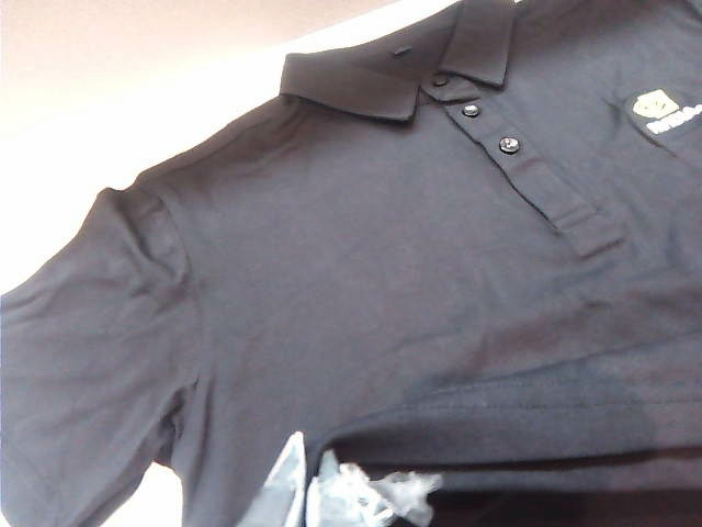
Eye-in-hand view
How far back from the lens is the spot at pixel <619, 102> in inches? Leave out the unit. 13.0
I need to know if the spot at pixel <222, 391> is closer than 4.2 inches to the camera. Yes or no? No.
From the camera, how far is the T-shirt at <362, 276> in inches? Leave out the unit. 11.2
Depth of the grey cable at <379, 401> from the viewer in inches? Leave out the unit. Grey cable not visible.
